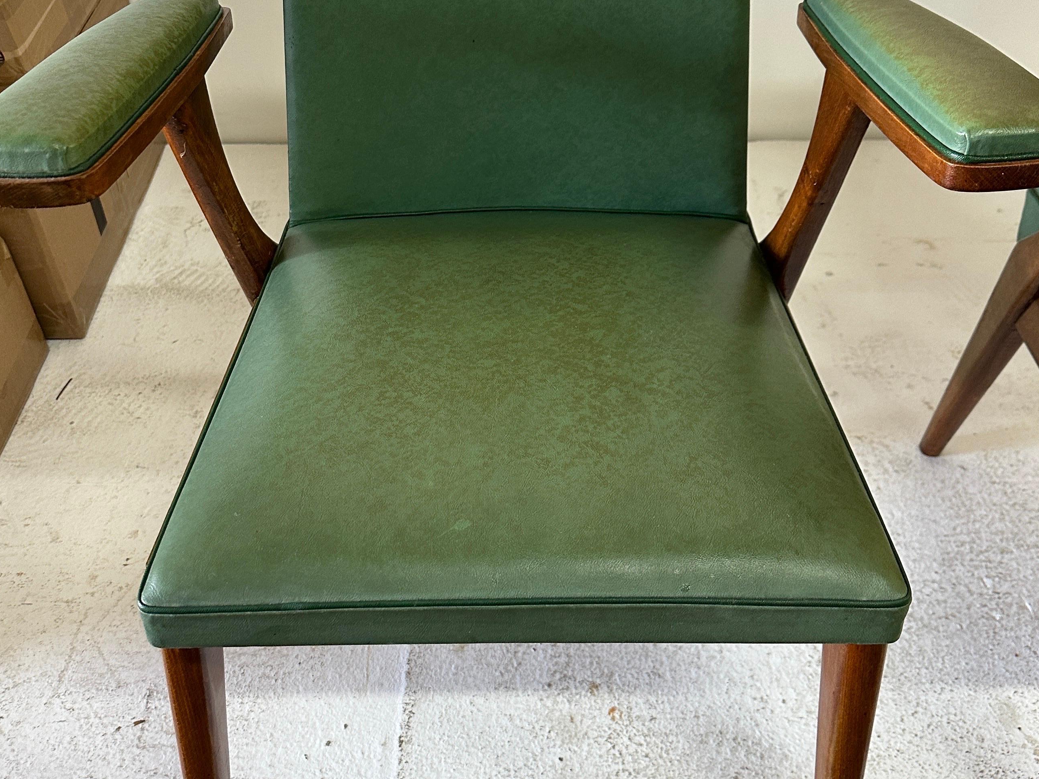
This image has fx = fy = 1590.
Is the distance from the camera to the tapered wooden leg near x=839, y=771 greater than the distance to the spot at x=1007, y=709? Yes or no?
no
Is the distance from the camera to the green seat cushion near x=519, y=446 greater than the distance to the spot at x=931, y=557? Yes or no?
no
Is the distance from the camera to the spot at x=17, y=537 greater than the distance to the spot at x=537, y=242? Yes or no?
yes
